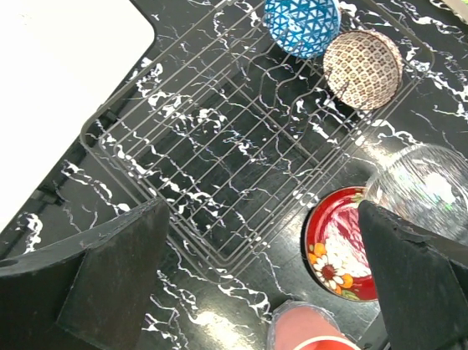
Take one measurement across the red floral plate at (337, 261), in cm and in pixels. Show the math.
Actual size ≈ 14.3 cm
Opposite edges: (331, 193), (344, 298)
Size in pixels = √((344 - 331)² + (298 - 193)²) = 106 px
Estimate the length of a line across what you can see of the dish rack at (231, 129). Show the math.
Actual size ≈ 35.2 cm
Opposite edges: (193, 26), (336, 187)
Size in pixels = √((336 - 193)² + (187 - 26)²) = 215 px
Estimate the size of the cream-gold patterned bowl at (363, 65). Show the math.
Actual size ≈ 11.3 cm
Opposite edges: (362, 31), (362, 109)
Size in pixels = 109 - 31 = 78 px
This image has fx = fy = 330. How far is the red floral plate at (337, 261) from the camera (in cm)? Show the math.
Depth = focal length × actual size / size in pixels = 330 × 14.3 / 106 = 44.5 cm
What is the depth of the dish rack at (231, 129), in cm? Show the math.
Depth = focal length × actual size / size in pixels = 330 × 35.2 / 215 = 54.0 cm
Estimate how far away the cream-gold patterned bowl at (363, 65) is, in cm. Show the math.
Depth = focal length × actual size / size in pixels = 330 × 11.3 / 78 = 47.8 cm
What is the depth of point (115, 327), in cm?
9.6
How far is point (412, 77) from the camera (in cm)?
54.7
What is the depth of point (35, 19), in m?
0.39
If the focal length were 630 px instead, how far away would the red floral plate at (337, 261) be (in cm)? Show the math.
Depth = focal length × actual size / size in pixels = 630 × 14.3 / 106 = 85.0 cm
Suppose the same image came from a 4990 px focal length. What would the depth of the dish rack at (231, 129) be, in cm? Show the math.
Depth = focal length × actual size / size in pixels = 4990 × 35.2 / 215 = 817.0 cm
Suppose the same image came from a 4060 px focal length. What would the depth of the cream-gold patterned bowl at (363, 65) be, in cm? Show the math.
Depth = focal length × actual size / size in pixels = 4060 × 11.3 / 78 = 588.2 cm
